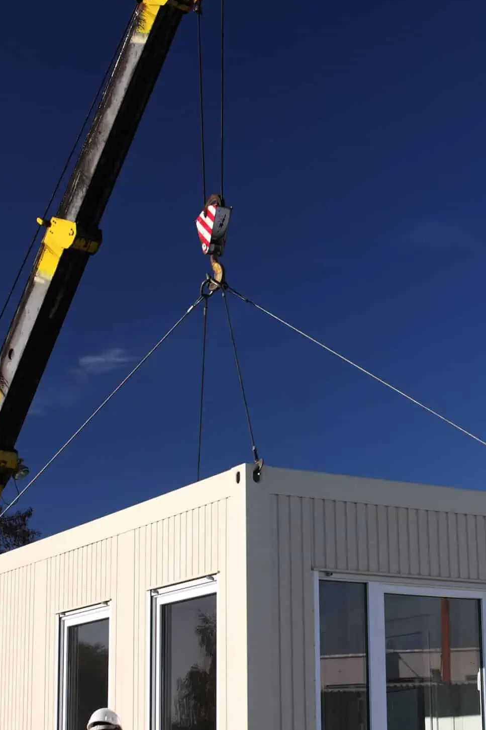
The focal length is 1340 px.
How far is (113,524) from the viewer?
1022 centimetres

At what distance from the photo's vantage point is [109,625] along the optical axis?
10.2 m

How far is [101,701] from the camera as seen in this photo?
10.1 meters

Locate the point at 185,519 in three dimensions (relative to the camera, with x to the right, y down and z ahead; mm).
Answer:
(-406, 1081, 9330)

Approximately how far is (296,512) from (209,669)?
1238 millimetres

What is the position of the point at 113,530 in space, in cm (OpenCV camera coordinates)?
(-99, 127, 1021)

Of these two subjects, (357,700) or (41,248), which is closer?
(357,700)

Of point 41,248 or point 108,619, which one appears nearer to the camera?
point 108,619

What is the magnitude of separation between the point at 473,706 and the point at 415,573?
107 centimetres

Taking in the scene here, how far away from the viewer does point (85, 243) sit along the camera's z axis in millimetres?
13385

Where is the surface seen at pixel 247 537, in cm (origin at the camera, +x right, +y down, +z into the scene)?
(3, 112, 861)

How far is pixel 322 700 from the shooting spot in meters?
8.75

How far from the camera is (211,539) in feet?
29.5

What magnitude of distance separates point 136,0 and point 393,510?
584 centimetres

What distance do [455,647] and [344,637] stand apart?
0.93 meters

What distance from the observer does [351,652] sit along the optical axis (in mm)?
8963

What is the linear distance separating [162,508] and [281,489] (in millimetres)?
1127

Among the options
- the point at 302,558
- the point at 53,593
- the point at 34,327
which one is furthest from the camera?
the point at 34,327

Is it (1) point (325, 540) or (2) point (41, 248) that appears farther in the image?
(2) point (41, 248)

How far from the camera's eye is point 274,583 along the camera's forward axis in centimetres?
868

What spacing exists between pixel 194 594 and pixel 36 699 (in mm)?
2433

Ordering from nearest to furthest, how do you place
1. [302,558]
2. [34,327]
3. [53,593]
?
1. [302,558]
2. [53,593]
3. [34,327]

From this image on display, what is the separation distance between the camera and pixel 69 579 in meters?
10.7
